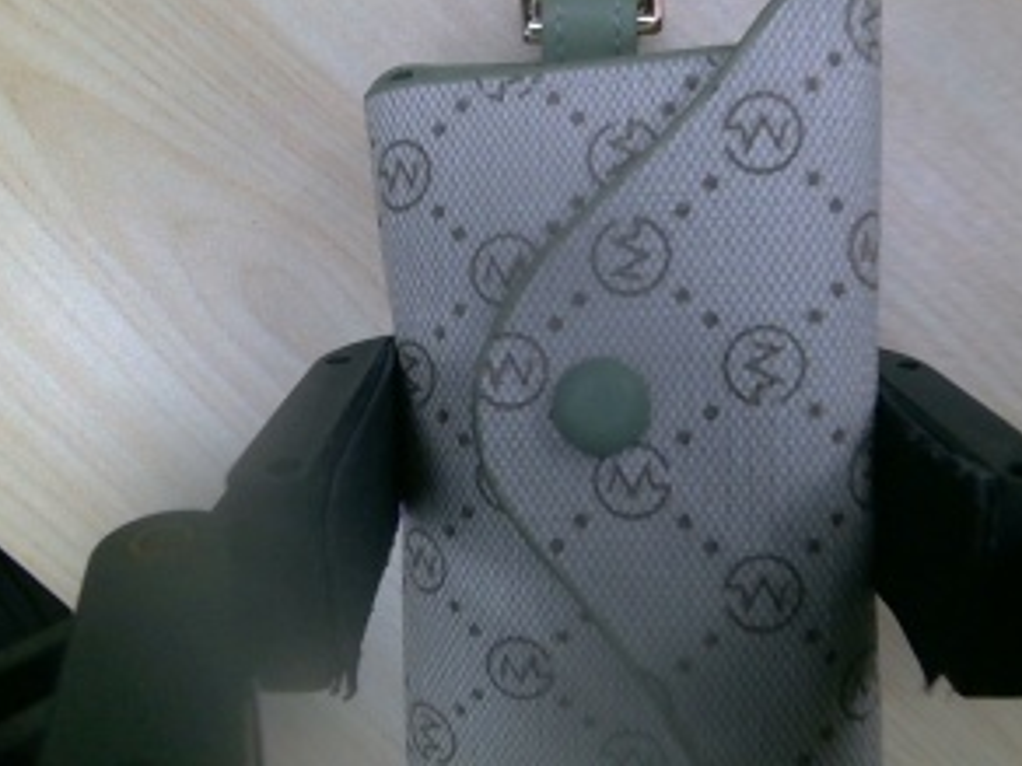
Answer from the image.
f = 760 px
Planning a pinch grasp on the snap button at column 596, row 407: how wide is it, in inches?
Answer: approx. 0.4 in
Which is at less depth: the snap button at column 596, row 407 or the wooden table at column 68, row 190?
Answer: the snap button
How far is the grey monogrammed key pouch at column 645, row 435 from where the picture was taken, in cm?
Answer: approx. 8.0 cm
